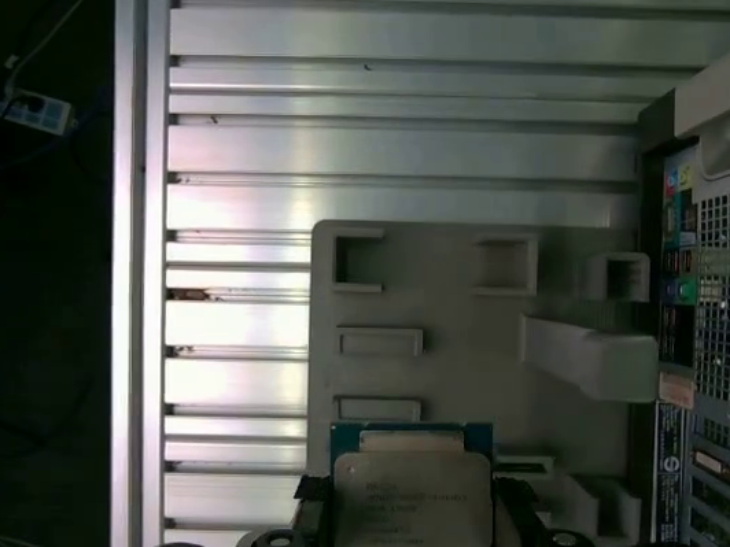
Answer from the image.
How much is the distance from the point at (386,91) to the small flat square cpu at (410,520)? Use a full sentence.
Measured point to point, the point at (386,91) and the small flat square cpu at (410,520) are 0.297 m apart.

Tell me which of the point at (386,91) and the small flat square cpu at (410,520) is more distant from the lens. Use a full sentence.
Of the point at (386,91) and the small flat square cpu at (410,520), the more distant from the viewpoint is the point at (386,91).

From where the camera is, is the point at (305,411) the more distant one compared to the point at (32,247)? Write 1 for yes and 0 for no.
0

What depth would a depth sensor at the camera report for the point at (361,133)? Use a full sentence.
The distance from the camera to the point at (361,133) is 0.369 m.

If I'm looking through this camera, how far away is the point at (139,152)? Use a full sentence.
The point at (139,152) appears at a camera distance of 0.374 m.

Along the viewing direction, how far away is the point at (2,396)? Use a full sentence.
The distance between the lens and the point at (2,396) is 1.186 m.

